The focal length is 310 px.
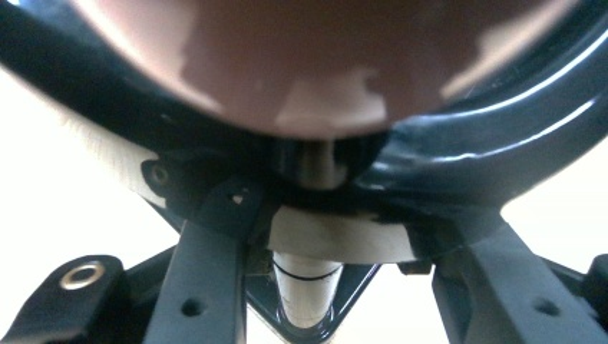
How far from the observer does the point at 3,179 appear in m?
0.170

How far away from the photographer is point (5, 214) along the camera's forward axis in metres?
0.159
